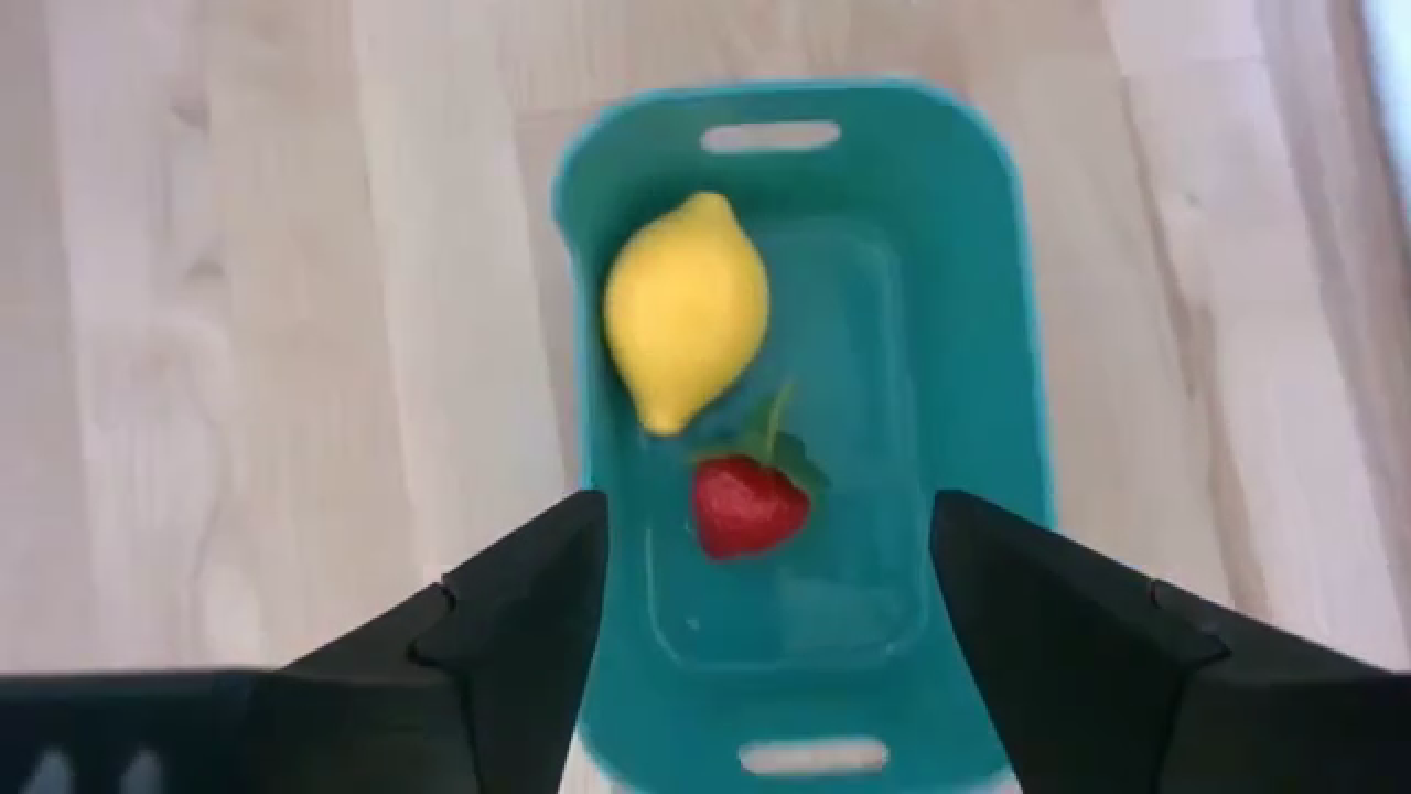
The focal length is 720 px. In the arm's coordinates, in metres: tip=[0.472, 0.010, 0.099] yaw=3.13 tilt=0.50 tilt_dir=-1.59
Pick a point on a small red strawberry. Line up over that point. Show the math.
Small red strawberry: pixel (757, 484)
Spot straight below the gripper: (752, 522)
Error right in the picture ≈ 0.002 m
Error up in the picture ≈ 0.010 m
Picture right, in the arm's axes = (cos(yaw), sin(yaw)) = (cos(3.13), sin(3.13)) = (-1.000, 0.012)
Picture up, in the arm's axes = (-sin(yaw), cos(yaw)) = (-0.012, -1.000)
Move = error right × picture right + error up × picture up = 0.002 × (-1.000, 0.012) + 0.010 × (-0.012, -1.000) = (-0.002, -0.010) m
Goal = tip + move = (0.472, 0.010) + (-0.002, -0.010) = (0.470, 0.000) m
Length of the move = √((-0.002)² + (-0.010)²) = 0.010 m
Lined up to begin with (within 0.02 m)? 0.010 < 0.02, so yes
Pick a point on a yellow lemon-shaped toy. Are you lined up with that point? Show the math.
Yellow lemon-shaped toy: pixel (688, 283)
Spot straight below the gripper: (752, 522)
Error right in the picture ≈ -0.015 m
Error up in the picture ≈ 0.058 m
Picture right, in the arm's axes = (cos(yaw), sin(yaw)) = (cos(3.13), sin(3.13)) = (-1.000, 0.012)
Picture up, in the arm's axes = (-sin(yaw), cos(yaw)) = (-0.012, -1.000)
Move = error right × picture right + error up × picture up = -0.015 × (-1.000, 0.012) + 0.058 × (-0.012, -1.000) = (0.014, -0.058) m
Goal = tip + move = (0.472, 0.010) + (0.014, -0.058) = (0.486, -0.048) m
Length of the move = √(0.014² + (-0.058)²) = 0.060 m
Lined up (within 0.02 m)? 0.060 ≥ 0.02, so no
